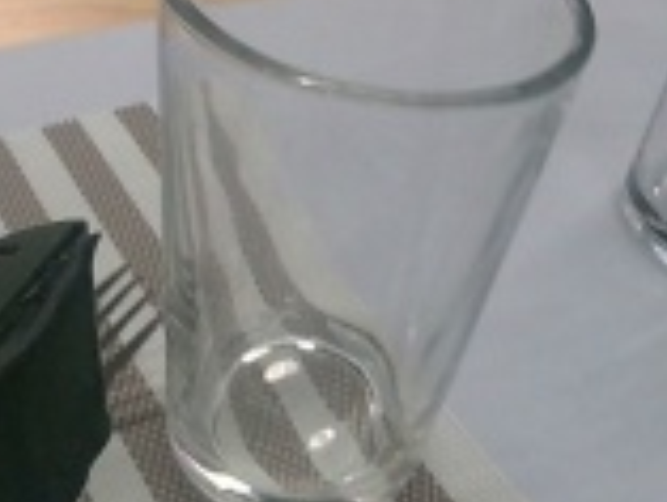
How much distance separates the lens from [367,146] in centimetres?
11.7

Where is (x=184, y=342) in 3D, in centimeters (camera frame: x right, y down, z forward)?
(-2.6, 1.6, 16.1)

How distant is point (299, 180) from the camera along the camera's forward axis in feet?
0.40

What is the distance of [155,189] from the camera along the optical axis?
259 mm

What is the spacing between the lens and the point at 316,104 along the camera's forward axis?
0.11 metres

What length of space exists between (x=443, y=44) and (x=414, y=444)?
0.247 feet

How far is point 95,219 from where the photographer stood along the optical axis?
9.73 inches

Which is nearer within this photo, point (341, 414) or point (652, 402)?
point (341, 414)

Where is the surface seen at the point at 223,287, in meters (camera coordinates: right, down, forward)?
(-0.017, 0.006, 0.143)

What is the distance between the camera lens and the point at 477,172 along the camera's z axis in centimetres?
12.5

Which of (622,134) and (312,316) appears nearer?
(312,316)

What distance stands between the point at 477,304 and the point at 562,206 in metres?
0.13

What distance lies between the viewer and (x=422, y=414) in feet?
0.56

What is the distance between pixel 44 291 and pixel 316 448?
3.52 inches

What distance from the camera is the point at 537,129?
0.13 m

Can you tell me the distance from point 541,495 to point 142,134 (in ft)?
0.51

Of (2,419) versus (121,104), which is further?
(121,104)
